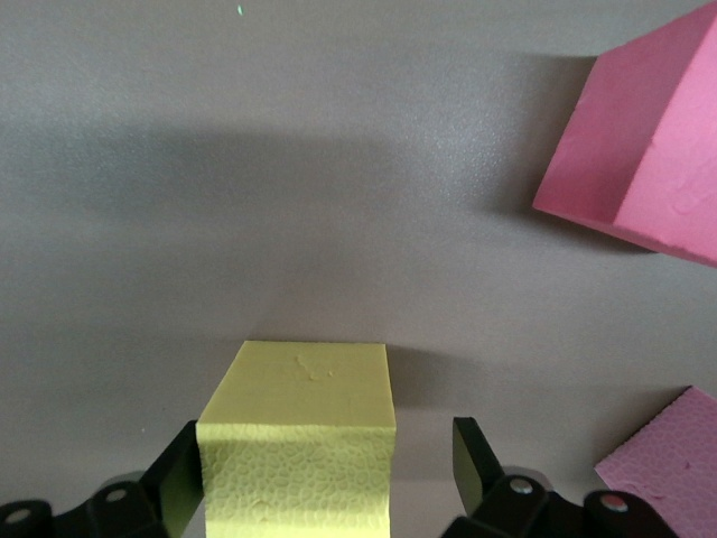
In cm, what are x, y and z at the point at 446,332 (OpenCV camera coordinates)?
(3.6, 2.6, 18.5)

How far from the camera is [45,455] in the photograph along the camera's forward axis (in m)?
0.197

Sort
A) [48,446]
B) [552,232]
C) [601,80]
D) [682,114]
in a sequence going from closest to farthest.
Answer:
[682,114], [601,80], [552,232], [48,446]

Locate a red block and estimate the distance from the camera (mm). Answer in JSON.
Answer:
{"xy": [639, 146], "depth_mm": 118}

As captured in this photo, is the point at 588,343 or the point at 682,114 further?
the point at 588,343

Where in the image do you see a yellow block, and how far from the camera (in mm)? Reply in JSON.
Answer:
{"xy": [300, 448], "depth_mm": 123}

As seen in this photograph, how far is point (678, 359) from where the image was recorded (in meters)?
0.190

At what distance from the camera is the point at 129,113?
0.531ft

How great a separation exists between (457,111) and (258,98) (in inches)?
2.95

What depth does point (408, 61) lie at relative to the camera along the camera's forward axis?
0.158 m

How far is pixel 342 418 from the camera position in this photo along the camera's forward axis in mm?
127

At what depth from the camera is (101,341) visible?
18.4 cm

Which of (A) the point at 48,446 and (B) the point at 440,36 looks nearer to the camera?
(B) the point at 440,36

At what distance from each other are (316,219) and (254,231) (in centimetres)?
2.5

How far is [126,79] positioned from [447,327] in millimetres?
158

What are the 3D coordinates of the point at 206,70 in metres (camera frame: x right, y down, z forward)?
(-0.057, -0.074, 0.158)

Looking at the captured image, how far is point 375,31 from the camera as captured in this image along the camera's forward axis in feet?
0.512

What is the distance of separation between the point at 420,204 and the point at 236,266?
78 mm

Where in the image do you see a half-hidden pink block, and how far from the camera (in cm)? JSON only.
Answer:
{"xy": [671, 460], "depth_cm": 18.0}

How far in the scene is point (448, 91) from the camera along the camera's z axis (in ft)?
0.529
